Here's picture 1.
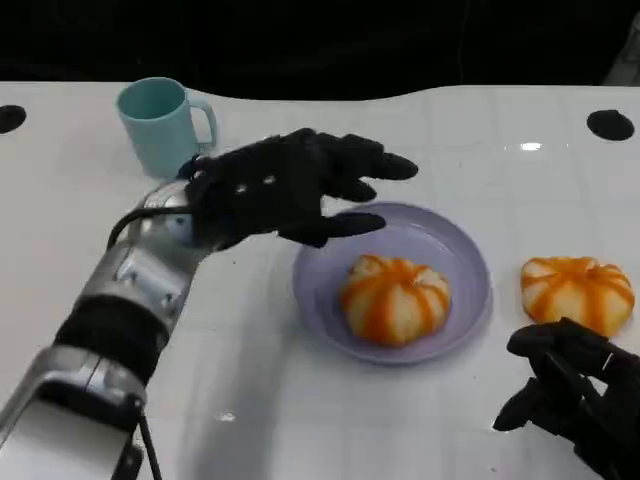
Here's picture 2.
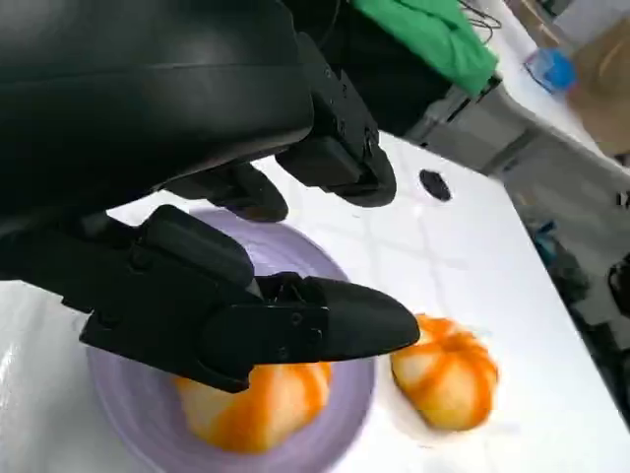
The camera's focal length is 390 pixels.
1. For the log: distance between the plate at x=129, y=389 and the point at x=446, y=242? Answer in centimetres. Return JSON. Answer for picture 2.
{"estimate_cm": 37.7}
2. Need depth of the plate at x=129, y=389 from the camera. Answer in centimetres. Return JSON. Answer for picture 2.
{"estimate_cm": 22.0}
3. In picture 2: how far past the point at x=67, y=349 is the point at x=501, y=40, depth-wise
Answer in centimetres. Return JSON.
{"estimate_cm": 76.7}
